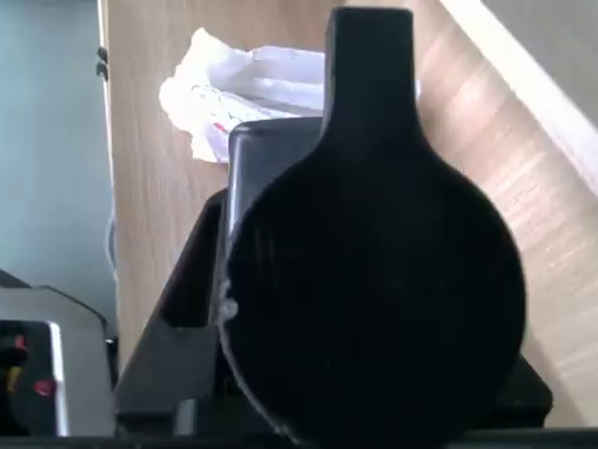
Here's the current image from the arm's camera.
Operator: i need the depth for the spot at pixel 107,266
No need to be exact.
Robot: 116 centimeters
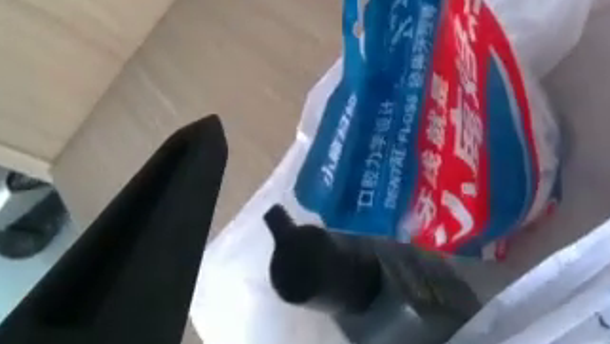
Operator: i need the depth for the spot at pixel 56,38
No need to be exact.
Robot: 58 centimeters
